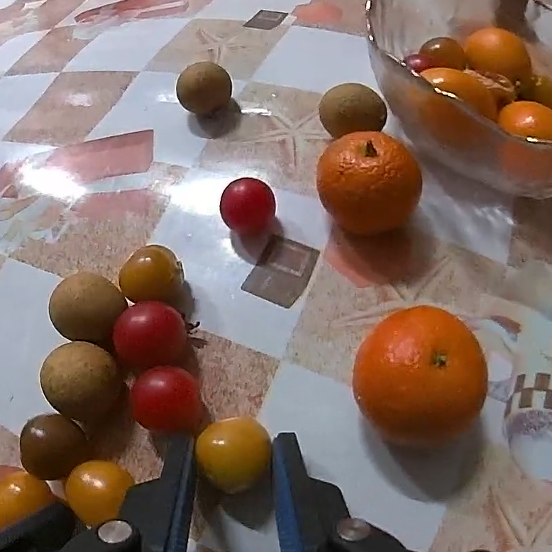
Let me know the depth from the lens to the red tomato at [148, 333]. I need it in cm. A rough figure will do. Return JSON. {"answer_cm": 13}
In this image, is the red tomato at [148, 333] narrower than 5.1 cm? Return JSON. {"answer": true}
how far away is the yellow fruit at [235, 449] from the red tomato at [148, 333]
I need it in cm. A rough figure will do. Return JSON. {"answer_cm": 4}
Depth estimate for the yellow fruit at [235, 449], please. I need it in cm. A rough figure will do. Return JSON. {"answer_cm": 11}
